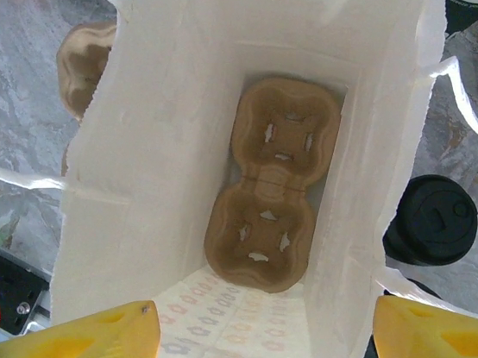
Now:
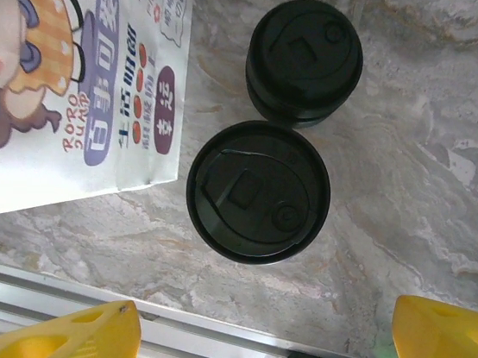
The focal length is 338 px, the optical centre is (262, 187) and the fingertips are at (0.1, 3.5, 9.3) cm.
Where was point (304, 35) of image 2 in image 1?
[437, 207]
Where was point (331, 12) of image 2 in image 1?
[461, 193]
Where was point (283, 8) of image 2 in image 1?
[425, 184]
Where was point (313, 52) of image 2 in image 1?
[443, 221]
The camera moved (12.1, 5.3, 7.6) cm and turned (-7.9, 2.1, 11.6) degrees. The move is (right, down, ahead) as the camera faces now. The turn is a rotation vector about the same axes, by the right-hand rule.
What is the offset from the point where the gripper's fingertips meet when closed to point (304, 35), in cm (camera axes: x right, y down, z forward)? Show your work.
Match in image 1: (437, 207)
Lens distortion: small
Without the rotation = (437, 207) rotated by (7.9, -2.1, -11.6) degrees = (419, 127)
Parallax in x = 419 - 304 = 115 px
Pixels from centre = 419 - 262 = 157 px
Depth = (focal length × move right - pixels from centre × move ahead) / parallax = (338 × 12.1 - 157 × 7.6) / 115 = (4089.8 - 1193.2) / 115 = 2896.6 / 115 = 25.2 cm
Right of the camera = (x - centre x) × depth / focal length = (304 - 262) × 25.2 / 338 = 3.1 cm
Down from the camera = (y - centre y) × depth / focal length = (35 - 187) × 25.2 / 338 = -11.3 cm
From the fingertips = (right, down, depth) - fingertips = (3.1, -11.3, 25.2) - (0.1, 3.5, 9.3) = (3.0, -14.8, 15.9) cm
Between the fingers? no
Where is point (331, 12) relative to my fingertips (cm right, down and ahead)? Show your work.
Match in image 1: (461, 193)
Lens distortion: small
Without the rotation = (461, 193) rotated by (7.9, -2.1, -11.6) degrees = (440, 108)
Parallax in x = 440 - 331 = 109 px
Pixels from centre = 440 - 262 = 178 px
Depth = (focal length × move right - pixels from centre × move ahead) / parallax = (338 × 12.1 - 178 × 7.6) / 109 = (4089.8 - 1352.8) / 109 = 2737 / 109 = 25.1 cm
Right of the camera = (x - centre x) × depth / focal length = (331 - 262) × 25.1 / 338 = 5.1 cm
Down from the camera = (y - centre y) × depth / focal length = (12 - 187) × 25.1 / 338 = -13.0 cm
From the fingertips = (right, down, depth) - fingertips = (5.1, -13.0, 25.1) - (0.1, 3.5, 9.3) = (5.0, -16.5, 15.8) cm
Between the fingers? no
